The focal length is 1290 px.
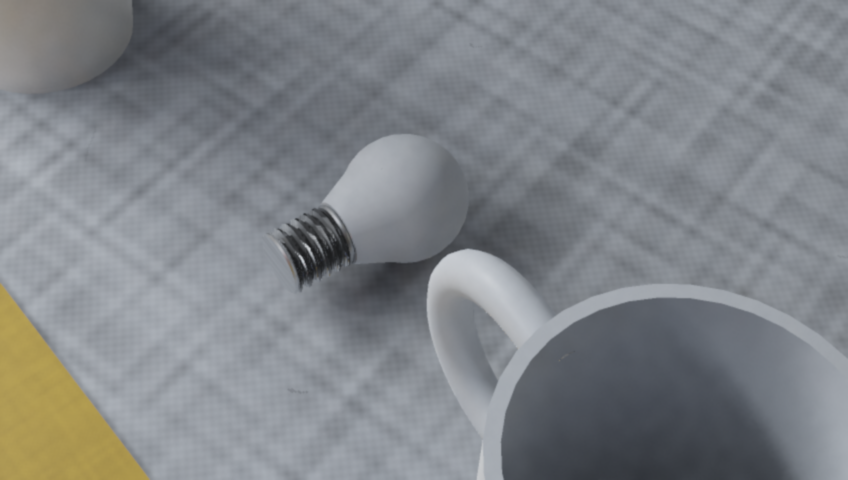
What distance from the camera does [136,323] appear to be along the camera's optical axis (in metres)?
0.318

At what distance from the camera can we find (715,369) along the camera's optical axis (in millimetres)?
249

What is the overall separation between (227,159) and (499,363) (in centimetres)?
9.6

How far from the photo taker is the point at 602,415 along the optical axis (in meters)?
0.267

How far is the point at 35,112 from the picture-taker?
35.8cm

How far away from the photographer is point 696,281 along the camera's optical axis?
1.088 ft

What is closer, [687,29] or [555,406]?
[555,406]

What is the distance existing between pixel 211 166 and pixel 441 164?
0.235 feet

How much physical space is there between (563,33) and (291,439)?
0.155 m

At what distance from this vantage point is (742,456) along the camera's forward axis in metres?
0.265

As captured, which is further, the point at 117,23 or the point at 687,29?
the point at 687,29

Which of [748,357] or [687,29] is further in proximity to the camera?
[687,29]

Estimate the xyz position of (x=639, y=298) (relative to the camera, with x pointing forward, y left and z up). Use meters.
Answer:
(0.233, -0.039, -0.011)

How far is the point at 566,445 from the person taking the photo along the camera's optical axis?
274mm

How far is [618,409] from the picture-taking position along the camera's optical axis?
0.266 m

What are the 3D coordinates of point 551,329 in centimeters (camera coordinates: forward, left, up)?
(22.8, -2.3, -1.6)

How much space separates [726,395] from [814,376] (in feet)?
0.083
